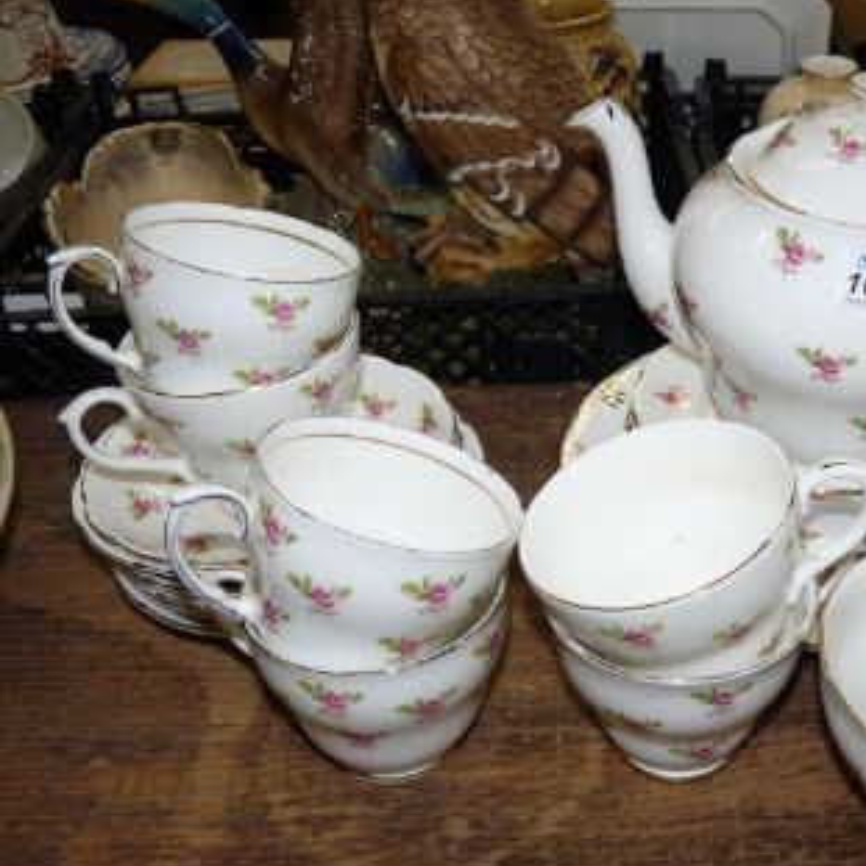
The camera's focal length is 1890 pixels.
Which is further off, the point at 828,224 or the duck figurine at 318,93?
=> the duck figurine at 318,93
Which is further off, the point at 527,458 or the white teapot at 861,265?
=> the point at 527,458
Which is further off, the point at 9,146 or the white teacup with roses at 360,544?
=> the point at 9,146
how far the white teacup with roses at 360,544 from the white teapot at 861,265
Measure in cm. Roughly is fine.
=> ~19 cm
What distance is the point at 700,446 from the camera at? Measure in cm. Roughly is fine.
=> ~66 cm
